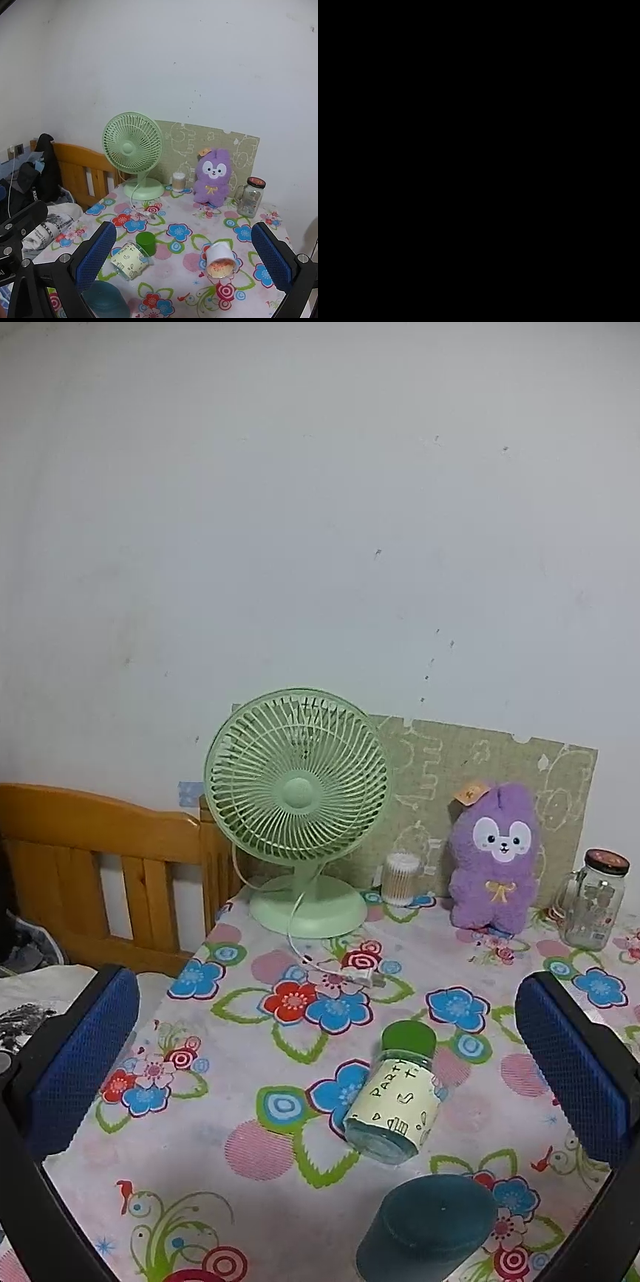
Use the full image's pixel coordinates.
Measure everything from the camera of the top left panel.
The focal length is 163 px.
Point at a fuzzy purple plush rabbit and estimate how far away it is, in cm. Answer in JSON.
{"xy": [212, 178], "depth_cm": 59.6}
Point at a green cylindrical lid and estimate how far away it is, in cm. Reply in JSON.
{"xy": [146, 243], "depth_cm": 35.7}
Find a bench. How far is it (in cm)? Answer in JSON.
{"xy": [272, 207], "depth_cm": 64.6}
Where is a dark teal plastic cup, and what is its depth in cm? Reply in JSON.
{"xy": [108, 302], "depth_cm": 15.8}
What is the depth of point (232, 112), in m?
0.58
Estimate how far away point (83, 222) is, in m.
0.43
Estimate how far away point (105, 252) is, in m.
0.09
